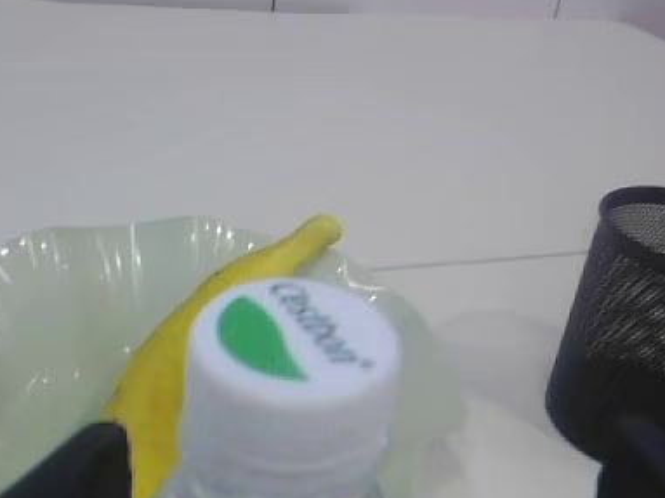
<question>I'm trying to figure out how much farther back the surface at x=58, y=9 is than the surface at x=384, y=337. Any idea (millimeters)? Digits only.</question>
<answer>752</answer>
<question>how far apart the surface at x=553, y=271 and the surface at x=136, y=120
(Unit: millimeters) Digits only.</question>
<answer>332</answer>
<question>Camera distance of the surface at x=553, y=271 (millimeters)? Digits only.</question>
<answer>528</answer>
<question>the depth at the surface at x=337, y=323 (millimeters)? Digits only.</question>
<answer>126</answer>
